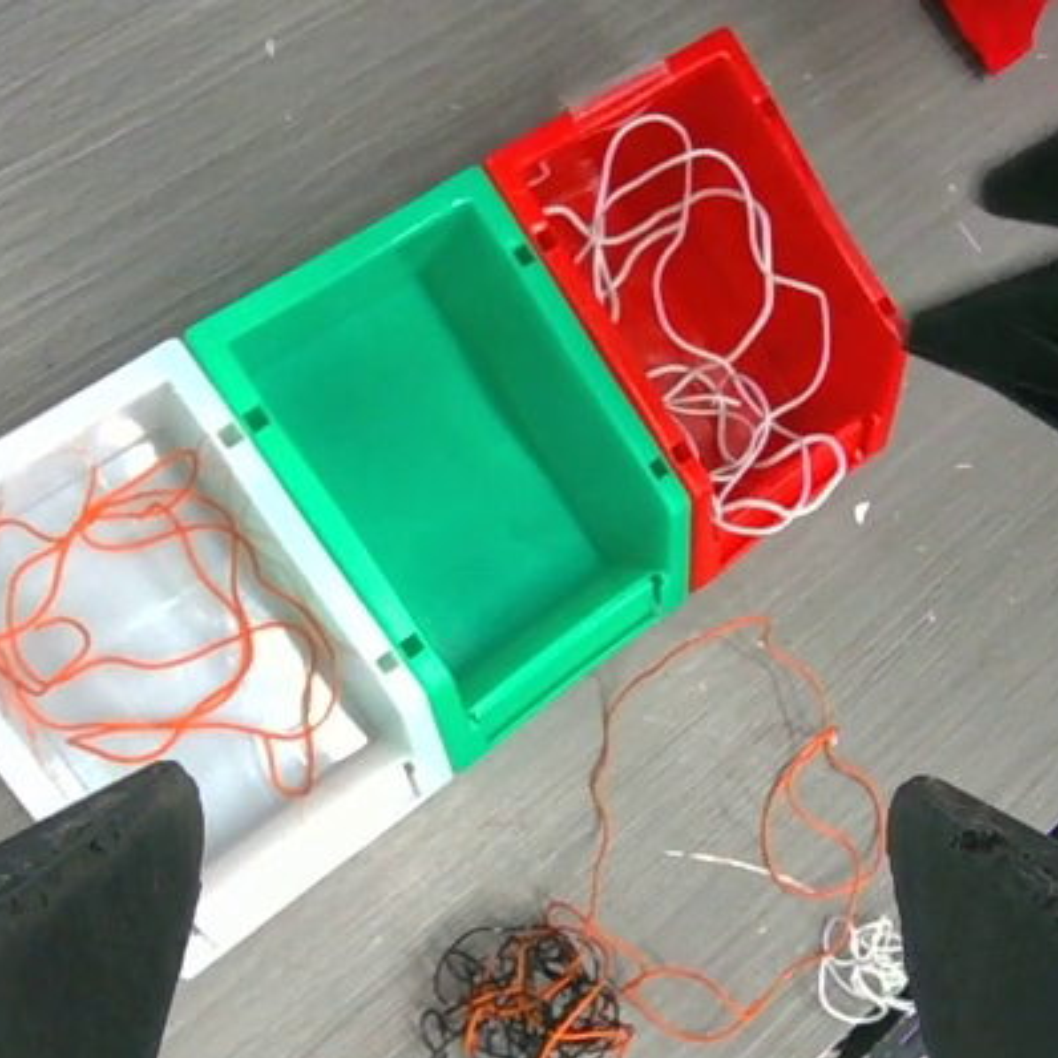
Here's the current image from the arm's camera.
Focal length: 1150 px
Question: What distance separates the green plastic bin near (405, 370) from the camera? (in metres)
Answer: 0.464 metres.

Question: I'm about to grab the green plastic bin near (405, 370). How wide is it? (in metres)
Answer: Looks like 0.118 metres.

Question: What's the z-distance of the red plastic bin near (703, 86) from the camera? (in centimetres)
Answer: Somewhere near 44.0 centimetres.

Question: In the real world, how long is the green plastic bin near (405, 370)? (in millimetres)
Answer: 182 millimetres end to end.

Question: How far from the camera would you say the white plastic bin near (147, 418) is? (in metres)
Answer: About 0.377 metres from the camera.

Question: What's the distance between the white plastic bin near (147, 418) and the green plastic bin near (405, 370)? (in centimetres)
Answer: Approximately 11.9 centimetres.

